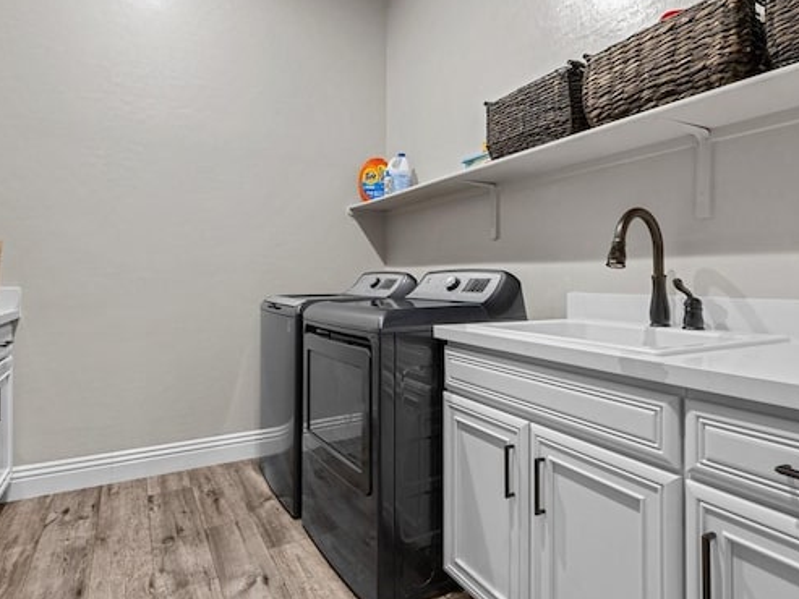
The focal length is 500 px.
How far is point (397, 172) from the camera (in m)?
2.621
